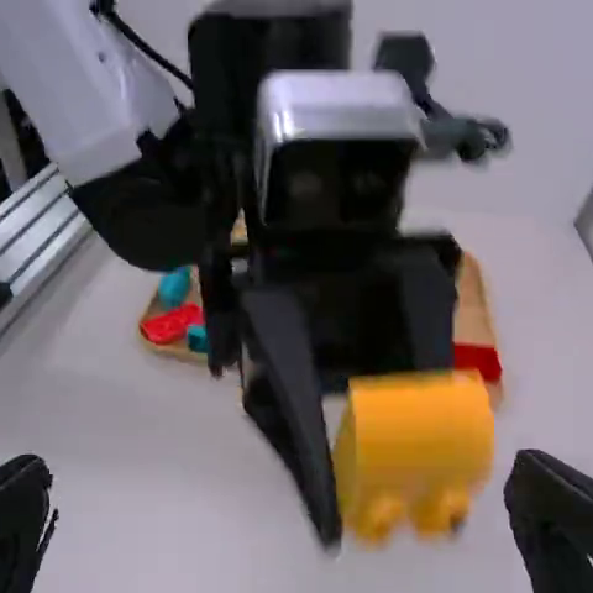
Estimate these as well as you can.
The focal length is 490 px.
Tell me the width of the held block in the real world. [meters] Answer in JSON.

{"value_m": 0.041}

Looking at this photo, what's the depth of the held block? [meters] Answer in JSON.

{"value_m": 0.106}

